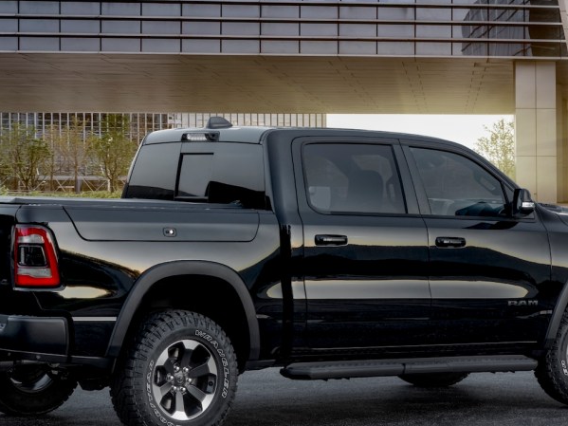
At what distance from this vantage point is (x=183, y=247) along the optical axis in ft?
21.2

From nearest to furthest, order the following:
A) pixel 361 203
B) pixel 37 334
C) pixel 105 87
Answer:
1. pixel 37 334
2. pixel 361 203
3. pixel 105 87

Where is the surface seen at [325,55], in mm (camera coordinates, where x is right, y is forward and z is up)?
(1514, 43681, 5714)

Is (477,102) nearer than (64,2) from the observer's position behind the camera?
No

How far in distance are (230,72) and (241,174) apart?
41.2 meters

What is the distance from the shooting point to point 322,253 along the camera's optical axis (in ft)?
22.6

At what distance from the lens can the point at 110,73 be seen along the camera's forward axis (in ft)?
160

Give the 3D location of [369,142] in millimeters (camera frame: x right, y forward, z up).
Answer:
(526, 7423, 433)

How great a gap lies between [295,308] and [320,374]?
0.39 meters

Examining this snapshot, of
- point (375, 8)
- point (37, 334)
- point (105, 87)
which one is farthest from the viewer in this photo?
point (105, 87)

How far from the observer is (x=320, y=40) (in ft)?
143

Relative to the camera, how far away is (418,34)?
43.7 m

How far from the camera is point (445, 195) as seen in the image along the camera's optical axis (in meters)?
7.78

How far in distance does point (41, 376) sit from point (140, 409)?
1534mm

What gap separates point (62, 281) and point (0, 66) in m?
42.1

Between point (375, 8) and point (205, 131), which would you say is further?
point (375, 8)

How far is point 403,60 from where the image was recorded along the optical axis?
44.4 m

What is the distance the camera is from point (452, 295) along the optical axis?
736 centimetres

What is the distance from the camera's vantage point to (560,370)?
782 cm

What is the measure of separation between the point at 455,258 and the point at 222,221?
1.62m

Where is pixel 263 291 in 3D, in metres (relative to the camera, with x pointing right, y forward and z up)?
(-0.12, 6.72, -0.44)

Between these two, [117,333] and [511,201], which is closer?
[117,333]

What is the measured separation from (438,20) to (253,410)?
3724 centimetres
